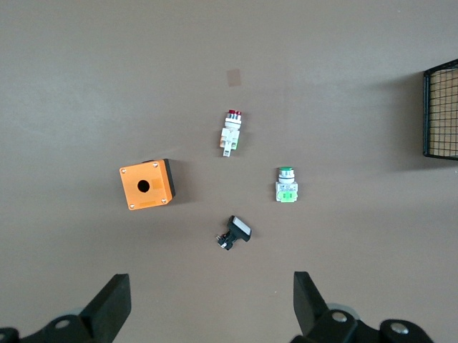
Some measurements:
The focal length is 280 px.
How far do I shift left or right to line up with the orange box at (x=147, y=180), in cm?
13.6 left
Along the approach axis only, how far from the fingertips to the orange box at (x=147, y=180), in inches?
12.6
